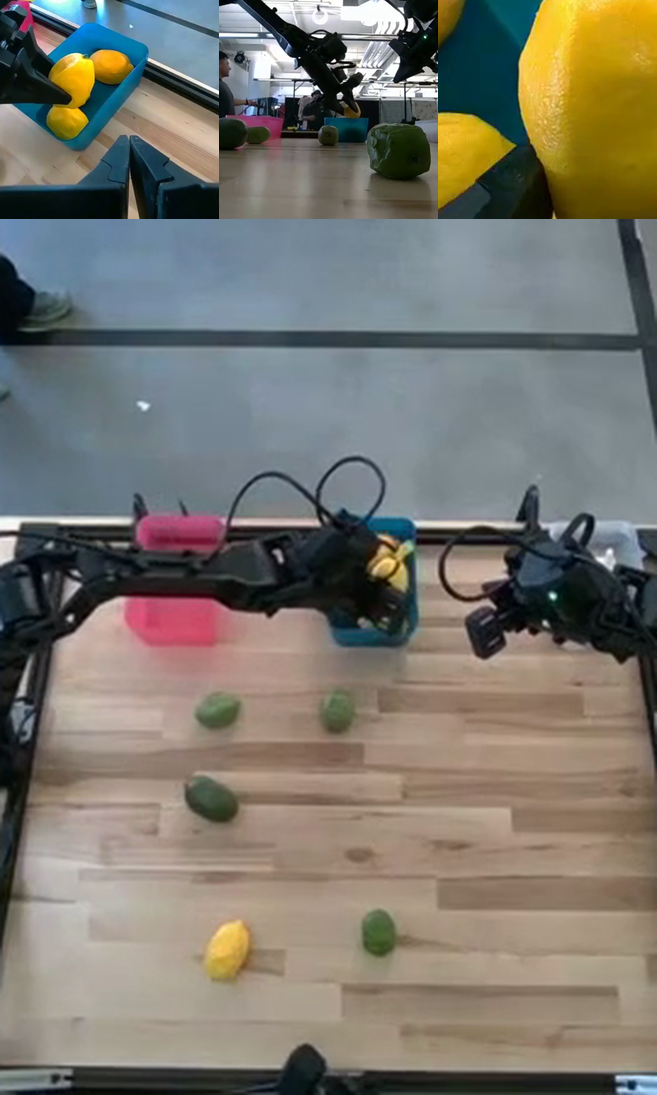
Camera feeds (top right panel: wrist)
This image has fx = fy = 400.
For the yellow lemon at 617,105 versus the surface at 495,20, closer to the camera is the yellow lemon at 617,105.
When the surface at 487,20 and the surface at 590,188 are compared by camera distance, the farther is the surface at 487,20.
The photo places the surface at 576,3 at a depth of 7.9 centimeters.
In camera coordinates, the surface at 566,91 has a depth of 7.7 centimeters.
The estimated depth of the surface at 462,196 from the camera is 7.1 centimeters.
From where the picture was taken, the surface at 464,208 is about 6.7 centimeters away.
